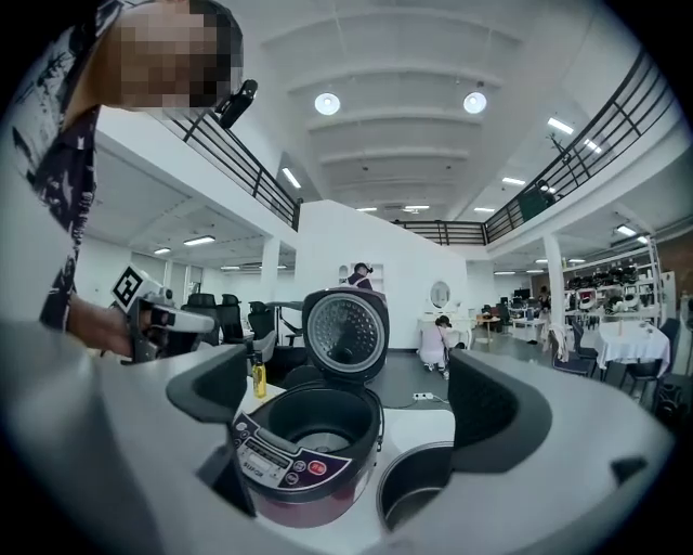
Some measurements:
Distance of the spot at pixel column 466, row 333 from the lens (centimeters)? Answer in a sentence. From the lens, the spot at pixel column 466, row 333 is about 269.2 centimeters away.
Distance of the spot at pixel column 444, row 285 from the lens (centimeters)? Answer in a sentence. From the lens, the spot at pixel column 444, row 285 is about 316.3 centimeters away.
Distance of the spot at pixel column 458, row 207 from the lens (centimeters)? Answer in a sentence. From the lens, the spot at pixel column 458, row 207 is about 626.9 centimeters away.
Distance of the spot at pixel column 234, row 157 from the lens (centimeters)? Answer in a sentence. From the lens, the spot at pixel column 234, row 157 is about 209.5 centimeters away.
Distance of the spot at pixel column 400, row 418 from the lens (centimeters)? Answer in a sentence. From the lens, the spot at pixel column 400, row 418 is about 45.2 centimeters away.
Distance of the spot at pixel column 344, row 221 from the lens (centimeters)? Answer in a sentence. From the lens, the spot at pixel column 344, row 221 is about 379.2 centimeters away.
